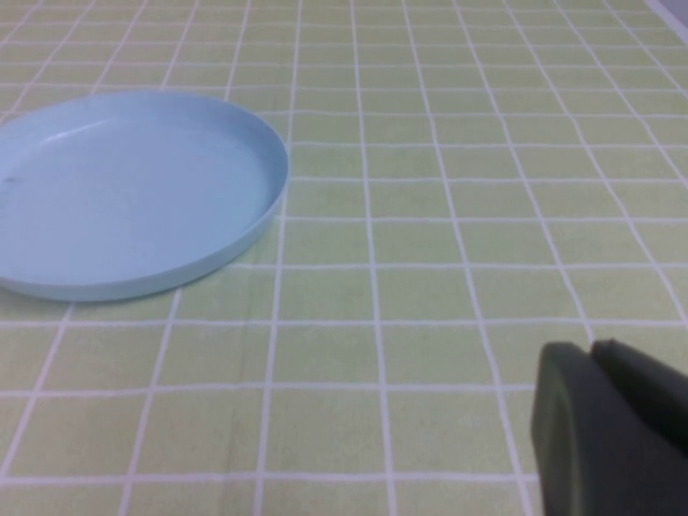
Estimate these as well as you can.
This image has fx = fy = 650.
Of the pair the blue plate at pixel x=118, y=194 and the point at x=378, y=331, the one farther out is the blue plate at pixel x=118, y=194.
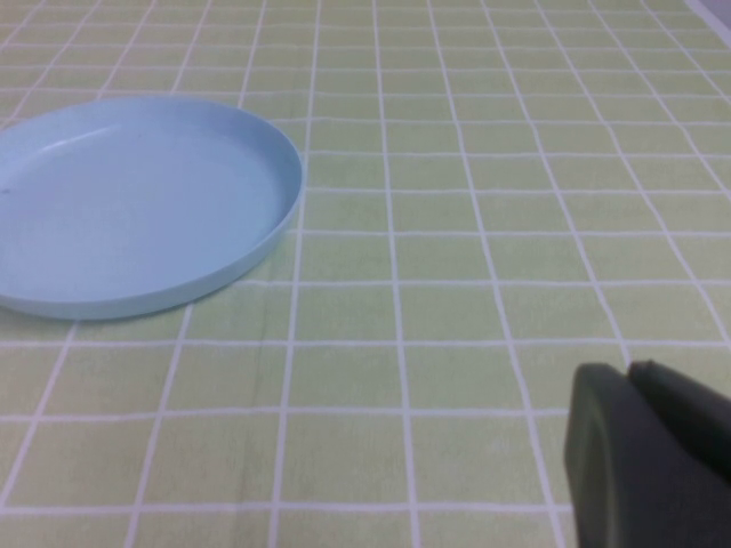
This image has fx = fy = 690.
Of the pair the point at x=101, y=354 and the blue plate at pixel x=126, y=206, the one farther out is the blue plate at pixel x=126, y=206.
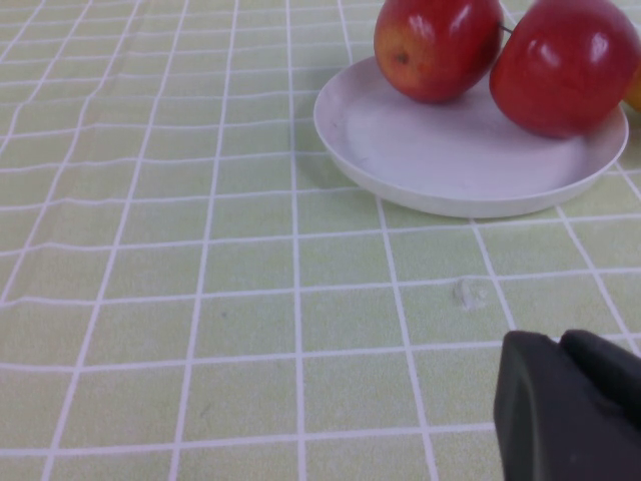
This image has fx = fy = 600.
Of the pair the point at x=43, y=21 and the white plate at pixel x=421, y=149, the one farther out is the point at x=43, y=21.
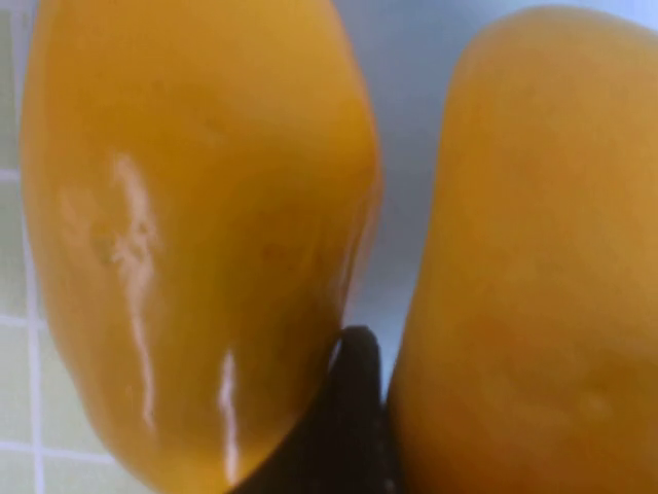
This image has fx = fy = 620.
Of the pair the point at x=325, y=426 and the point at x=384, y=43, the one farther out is the point at x=384, y=43.
